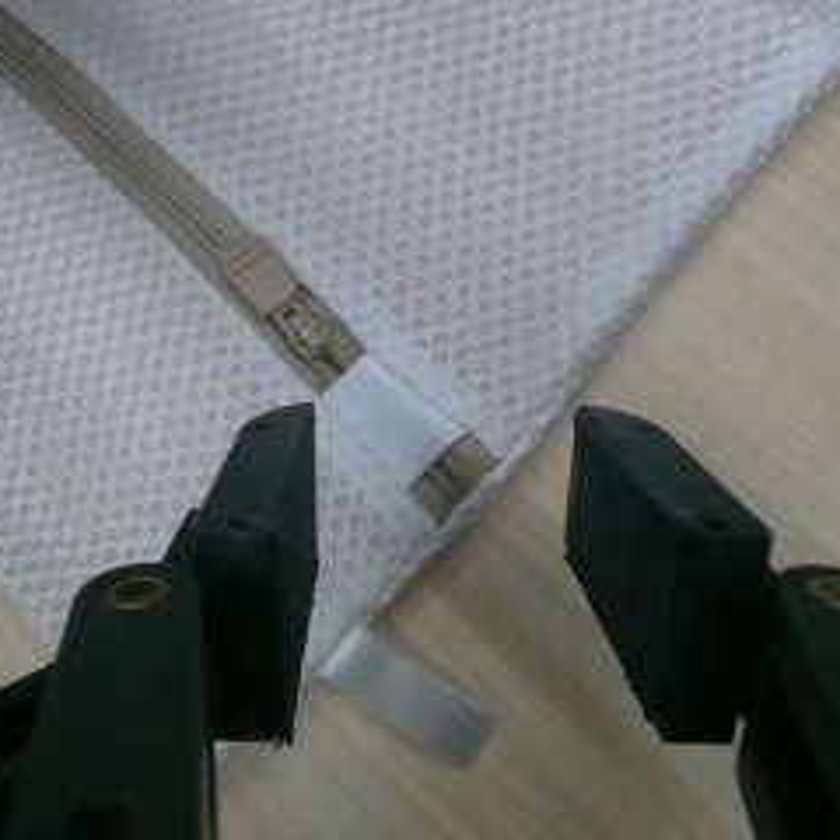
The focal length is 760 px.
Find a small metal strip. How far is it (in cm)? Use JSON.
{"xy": [411, 694], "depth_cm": 14.0}
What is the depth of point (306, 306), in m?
0.155
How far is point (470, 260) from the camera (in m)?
0.153
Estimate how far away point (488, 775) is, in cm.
13.6
